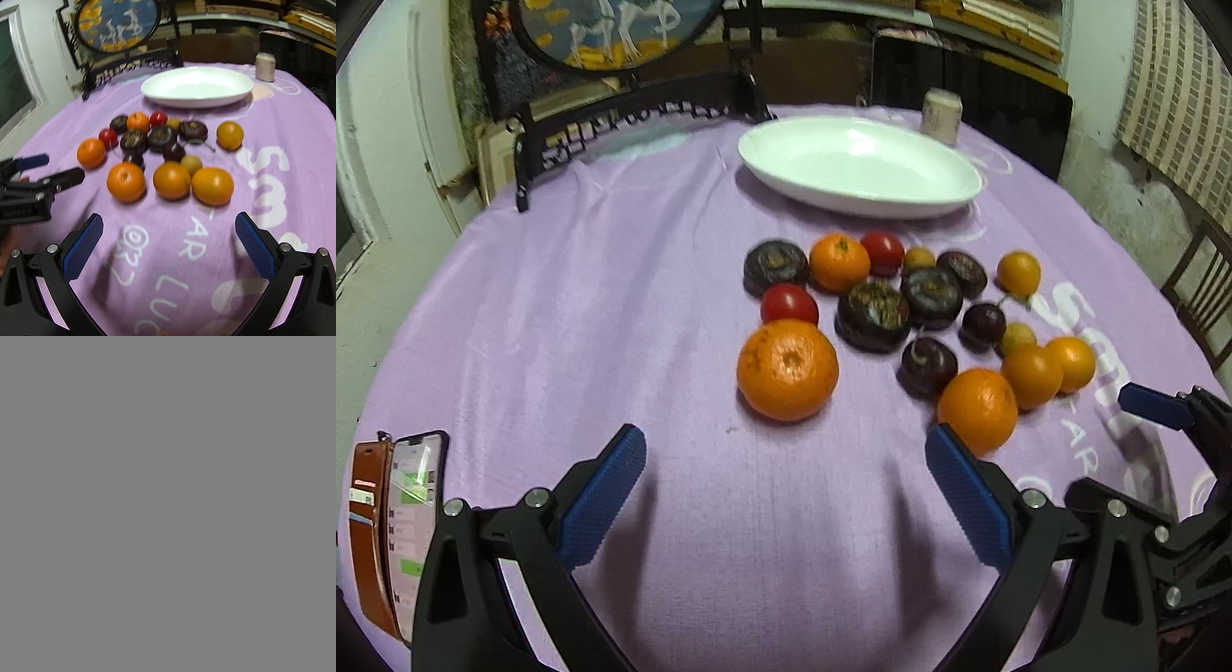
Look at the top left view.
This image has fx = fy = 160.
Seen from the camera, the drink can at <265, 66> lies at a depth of 0.334 metres.
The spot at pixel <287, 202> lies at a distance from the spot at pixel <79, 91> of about 1.693 metres.
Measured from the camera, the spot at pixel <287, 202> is 0.125 metres away.
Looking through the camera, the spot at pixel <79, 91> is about 1.258 metres away.
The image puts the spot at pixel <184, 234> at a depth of 0.134 metres.
